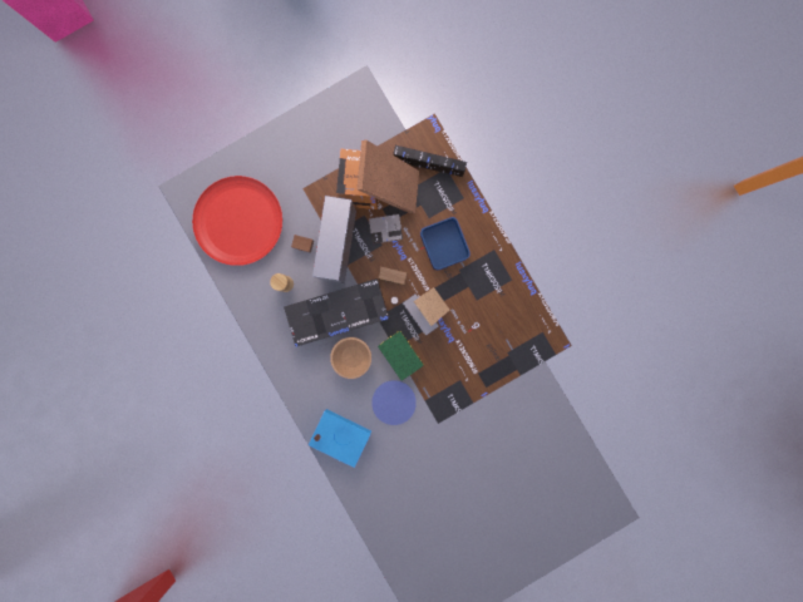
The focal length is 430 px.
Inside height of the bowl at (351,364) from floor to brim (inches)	1.0
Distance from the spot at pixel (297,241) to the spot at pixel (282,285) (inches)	4.2
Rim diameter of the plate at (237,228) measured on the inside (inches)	7.7
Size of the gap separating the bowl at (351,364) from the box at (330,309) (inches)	0.5
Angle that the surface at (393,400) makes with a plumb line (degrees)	90
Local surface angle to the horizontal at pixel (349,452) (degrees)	1
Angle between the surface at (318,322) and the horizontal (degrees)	0
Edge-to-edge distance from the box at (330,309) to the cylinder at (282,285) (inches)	1.3
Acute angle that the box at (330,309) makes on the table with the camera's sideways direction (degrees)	17
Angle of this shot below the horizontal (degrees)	88
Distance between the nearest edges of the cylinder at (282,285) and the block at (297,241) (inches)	2.5
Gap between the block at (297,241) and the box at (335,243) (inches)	1.1
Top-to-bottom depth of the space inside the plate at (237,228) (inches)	0.6
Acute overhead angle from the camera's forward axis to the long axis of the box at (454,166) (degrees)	75
